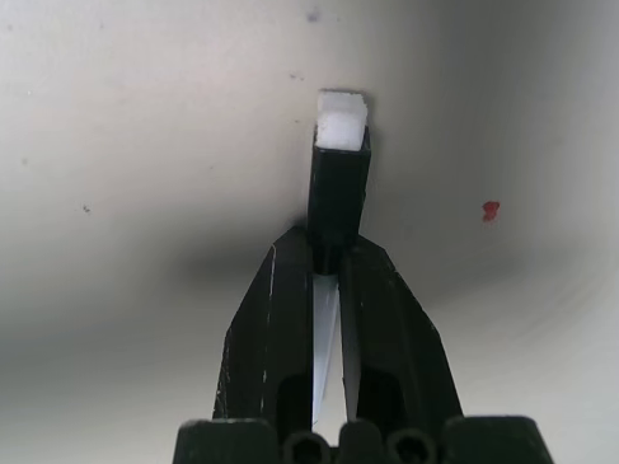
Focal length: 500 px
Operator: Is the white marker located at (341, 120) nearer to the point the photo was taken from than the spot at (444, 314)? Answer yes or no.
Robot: Yes.
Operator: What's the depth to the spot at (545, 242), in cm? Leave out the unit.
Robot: 12.9
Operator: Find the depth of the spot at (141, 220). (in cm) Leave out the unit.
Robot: 10.8
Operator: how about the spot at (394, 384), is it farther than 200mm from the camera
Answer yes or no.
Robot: No.
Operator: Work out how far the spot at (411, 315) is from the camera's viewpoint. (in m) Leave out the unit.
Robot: 0.095
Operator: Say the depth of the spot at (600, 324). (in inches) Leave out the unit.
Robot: 6.0
